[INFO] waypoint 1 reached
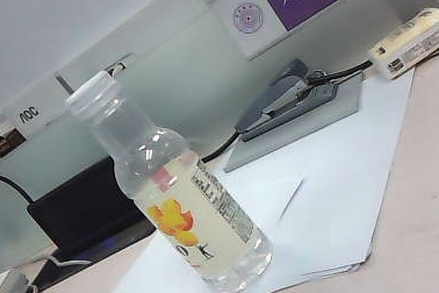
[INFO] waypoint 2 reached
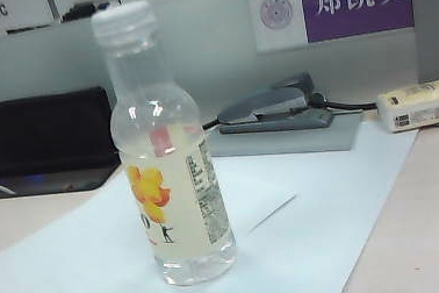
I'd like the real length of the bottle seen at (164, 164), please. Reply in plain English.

Roughly 20 cm at its longest.

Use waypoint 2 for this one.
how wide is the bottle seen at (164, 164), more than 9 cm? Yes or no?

no

